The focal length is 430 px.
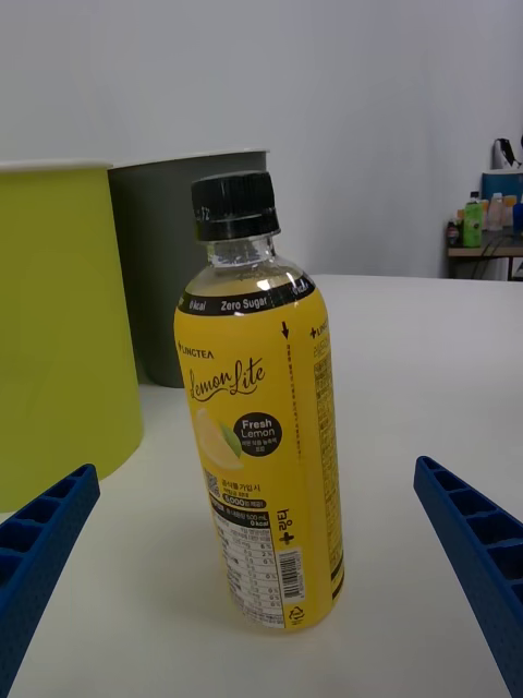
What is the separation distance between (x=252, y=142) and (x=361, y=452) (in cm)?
55.9

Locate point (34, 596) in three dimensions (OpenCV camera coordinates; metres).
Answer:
(-0.053, 0.058, 0.100)

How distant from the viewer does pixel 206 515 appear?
292mm

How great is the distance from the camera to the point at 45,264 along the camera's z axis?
265mm

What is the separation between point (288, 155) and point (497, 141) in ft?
6.12

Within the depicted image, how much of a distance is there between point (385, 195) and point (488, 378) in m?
0.85

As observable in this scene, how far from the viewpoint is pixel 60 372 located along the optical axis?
29.4cm

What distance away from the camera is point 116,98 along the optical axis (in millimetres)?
498

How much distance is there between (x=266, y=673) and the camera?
191 mm

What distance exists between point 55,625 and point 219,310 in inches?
8.00

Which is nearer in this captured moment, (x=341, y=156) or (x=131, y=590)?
(x=131, y=590)

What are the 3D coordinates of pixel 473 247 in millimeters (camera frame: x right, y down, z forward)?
(818, -399, 1634)

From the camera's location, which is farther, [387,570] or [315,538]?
[387,570]

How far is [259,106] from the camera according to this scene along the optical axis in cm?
69.6

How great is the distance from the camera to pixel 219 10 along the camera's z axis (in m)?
0.60

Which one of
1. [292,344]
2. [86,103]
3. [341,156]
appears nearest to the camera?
[292,344]

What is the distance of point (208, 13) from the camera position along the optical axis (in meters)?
0.59

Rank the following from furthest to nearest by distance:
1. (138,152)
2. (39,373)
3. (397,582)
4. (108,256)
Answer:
(138,152) > (108,256) > (39,373) > (397,582)

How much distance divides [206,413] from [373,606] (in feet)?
0.45

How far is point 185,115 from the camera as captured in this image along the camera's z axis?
1.904 ft

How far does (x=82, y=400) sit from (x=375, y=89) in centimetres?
102.7

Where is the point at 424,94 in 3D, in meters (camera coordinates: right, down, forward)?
(0.482, -0.754, 1.246)

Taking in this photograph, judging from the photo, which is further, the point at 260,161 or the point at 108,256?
the point at 260,161
